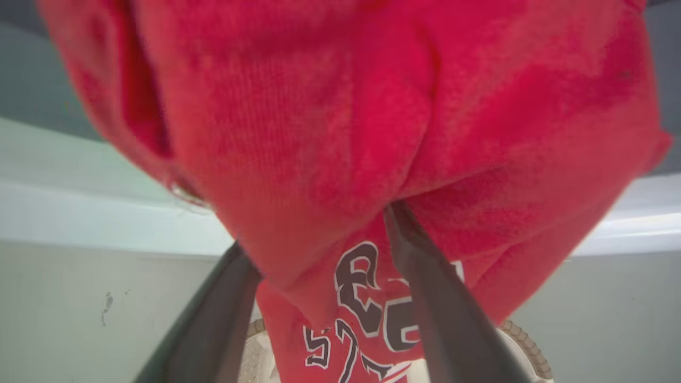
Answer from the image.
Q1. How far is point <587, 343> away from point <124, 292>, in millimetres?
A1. Estimated: 678 millimetres.

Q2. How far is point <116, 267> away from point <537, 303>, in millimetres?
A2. Estimated: 624 millimetres.

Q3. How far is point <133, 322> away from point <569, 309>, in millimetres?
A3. Estimated: 633 millimetres.

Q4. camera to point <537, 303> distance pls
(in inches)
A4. I'd estimate 15.2 inches.

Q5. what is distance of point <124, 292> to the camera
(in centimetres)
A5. I'd estimate 35.6 centimetres.

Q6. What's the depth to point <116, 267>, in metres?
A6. Around 0.366 metres.

